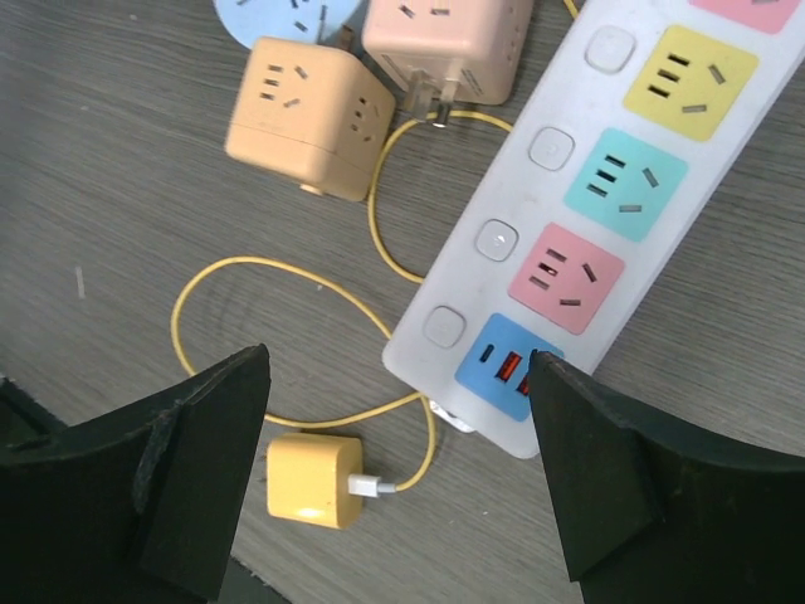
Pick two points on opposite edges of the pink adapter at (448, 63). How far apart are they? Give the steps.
Real span ≈ 6.2 cm
Endpoints: (377, 63), (517, 63)
Span in the image = 517 − 377 = 140 px
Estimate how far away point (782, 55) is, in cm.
16.9
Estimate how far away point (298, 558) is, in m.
0.276
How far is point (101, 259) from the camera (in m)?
0.341
